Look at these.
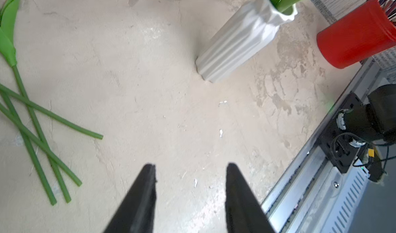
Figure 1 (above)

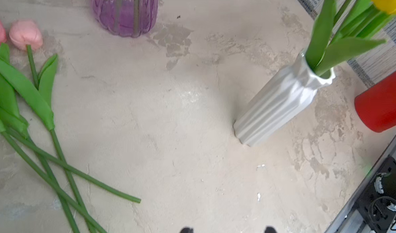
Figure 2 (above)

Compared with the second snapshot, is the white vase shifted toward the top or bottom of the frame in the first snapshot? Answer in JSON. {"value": "top"}
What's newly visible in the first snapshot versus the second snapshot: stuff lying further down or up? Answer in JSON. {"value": "down"}
